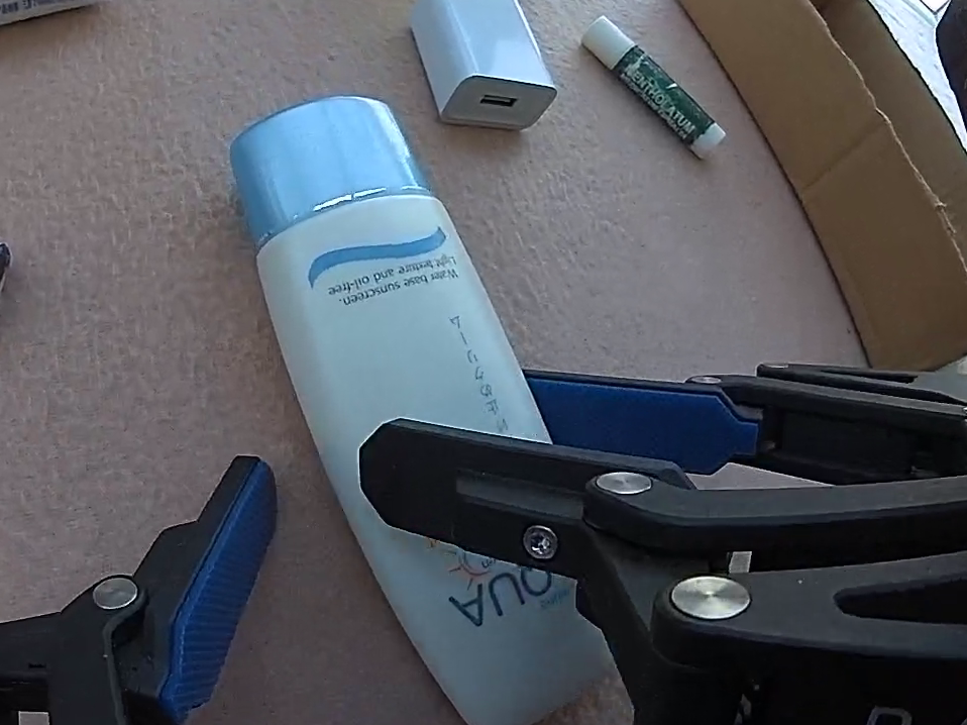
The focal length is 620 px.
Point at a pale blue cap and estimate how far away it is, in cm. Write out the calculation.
Pixel: (309, 158)
Edge pixels: (237, 189), (404, 136)
Span in pixels = sqrt((404 - 237)^2 + (189 - 136)^2) = 175 px
True span: about 3.9 cm
Distance from the camera = focal length * true span / span in pixels = 620 * 3.9 / 175 = 13.8 cm
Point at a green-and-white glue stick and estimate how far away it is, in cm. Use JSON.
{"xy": [634, 67], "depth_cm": 22.2}
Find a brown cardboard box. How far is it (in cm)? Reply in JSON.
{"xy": [875, 163], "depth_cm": 20.7}
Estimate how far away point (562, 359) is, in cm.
16.2
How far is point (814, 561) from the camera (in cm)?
5.6
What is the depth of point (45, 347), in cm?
11.4
